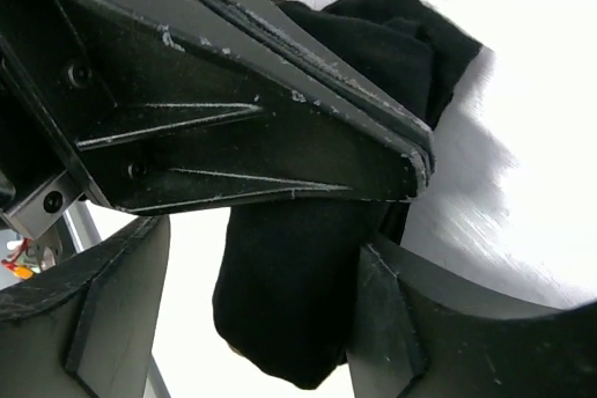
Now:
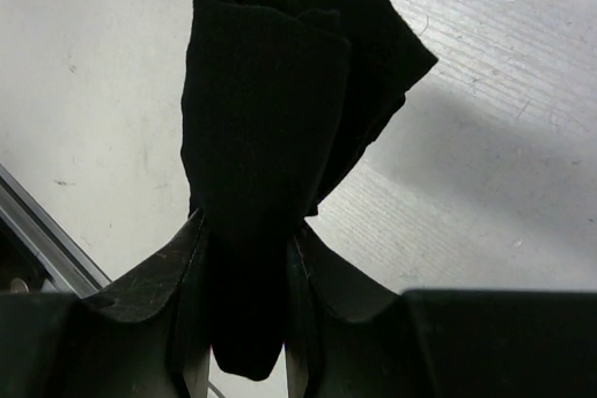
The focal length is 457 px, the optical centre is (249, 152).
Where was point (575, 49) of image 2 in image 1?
out of view
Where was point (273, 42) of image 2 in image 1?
moved
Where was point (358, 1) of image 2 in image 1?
moved
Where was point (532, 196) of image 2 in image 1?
out of view
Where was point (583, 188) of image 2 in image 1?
out of view
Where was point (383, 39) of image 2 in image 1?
moved
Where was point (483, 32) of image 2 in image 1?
out of view
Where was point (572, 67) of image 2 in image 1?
out of view
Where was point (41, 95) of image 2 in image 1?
hidden
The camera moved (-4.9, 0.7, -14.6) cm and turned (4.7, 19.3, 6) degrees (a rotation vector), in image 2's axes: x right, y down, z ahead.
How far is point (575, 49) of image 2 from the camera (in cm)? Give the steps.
Same point in image 1: out of view, so can't triangulate
Estimated depth ≈ 22.2 cm
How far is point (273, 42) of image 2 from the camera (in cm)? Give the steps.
Same point in image 1: it moved, so can't triangulate
Estimated depth ≈ 10.7 cm
